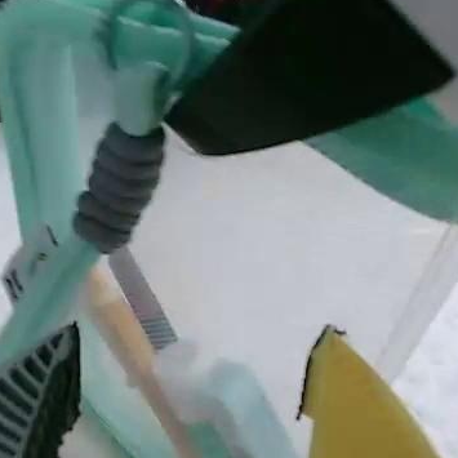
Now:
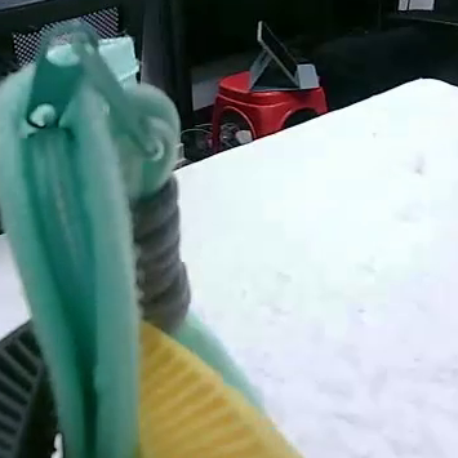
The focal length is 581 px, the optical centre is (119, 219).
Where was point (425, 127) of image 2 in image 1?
out of view
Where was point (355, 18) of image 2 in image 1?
out of view
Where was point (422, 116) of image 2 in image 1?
out of view
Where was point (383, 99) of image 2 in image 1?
out of view
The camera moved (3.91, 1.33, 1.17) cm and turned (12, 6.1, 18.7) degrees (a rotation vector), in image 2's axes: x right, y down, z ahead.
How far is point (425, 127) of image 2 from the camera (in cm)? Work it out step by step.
In image 1: out of view, so can't triangulate
Depth by eye ≈ 56.7 cm
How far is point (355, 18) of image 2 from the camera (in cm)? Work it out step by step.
In image 1: out of view, so can't triangulate
Depth by eye ≈ 169.3 cm
